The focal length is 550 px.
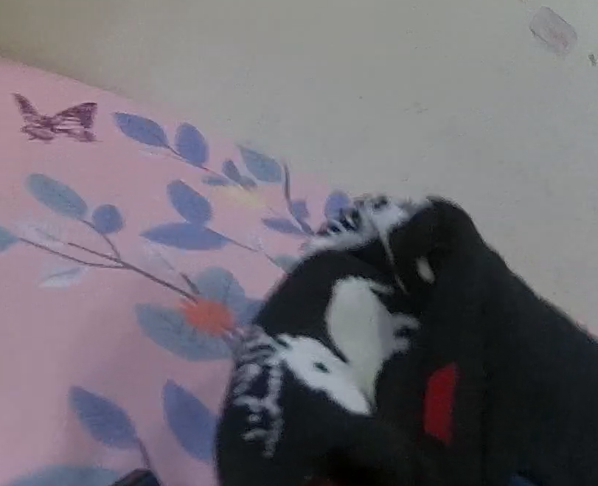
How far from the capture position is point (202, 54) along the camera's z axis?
1.327 ft

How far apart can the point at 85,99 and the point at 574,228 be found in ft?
1.378

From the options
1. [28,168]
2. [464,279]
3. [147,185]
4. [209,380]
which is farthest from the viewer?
[147,185]

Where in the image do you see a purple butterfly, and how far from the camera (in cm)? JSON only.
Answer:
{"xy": [57, 121], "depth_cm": 33.1}

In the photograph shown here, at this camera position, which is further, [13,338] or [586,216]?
[586,216]

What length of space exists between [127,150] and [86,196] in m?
0.074

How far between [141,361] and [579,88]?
397 millimetres

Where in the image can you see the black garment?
(475, 374)

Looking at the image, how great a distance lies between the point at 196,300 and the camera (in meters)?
0.236

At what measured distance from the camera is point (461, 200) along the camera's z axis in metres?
0.451

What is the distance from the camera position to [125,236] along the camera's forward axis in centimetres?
26.2

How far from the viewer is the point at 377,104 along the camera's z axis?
419 mm

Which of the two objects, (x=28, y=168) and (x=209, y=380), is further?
(x=28, y=168)

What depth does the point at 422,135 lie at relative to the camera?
0.428 m

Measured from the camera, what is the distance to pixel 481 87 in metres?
0.408

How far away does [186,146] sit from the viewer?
39.0cm

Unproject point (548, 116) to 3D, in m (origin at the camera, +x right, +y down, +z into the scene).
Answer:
(0.201, -0.112, 0.413)

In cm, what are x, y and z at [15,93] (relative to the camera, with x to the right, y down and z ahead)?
(-19.4, -11.1, 33.6)

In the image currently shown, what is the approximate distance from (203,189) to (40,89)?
0.149m
